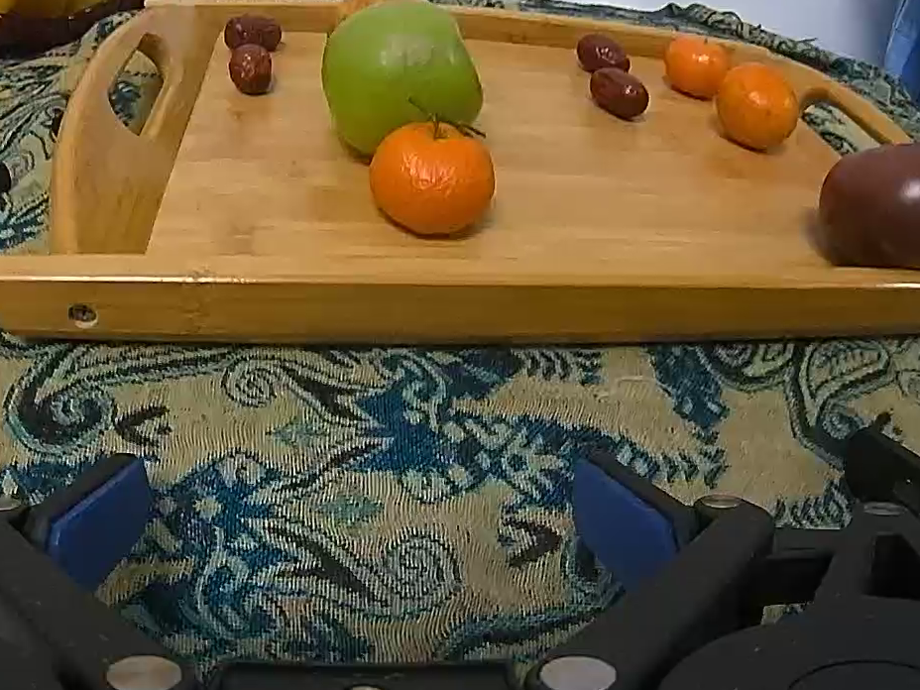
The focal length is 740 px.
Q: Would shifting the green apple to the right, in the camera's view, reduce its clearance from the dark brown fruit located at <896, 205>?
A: yes
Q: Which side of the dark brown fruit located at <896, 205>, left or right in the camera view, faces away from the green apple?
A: right
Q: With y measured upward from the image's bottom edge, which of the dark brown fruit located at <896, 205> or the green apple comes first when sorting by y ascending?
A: the dark brown fruit
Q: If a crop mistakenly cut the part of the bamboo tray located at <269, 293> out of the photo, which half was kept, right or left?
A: right
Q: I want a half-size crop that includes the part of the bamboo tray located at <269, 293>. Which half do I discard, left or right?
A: right
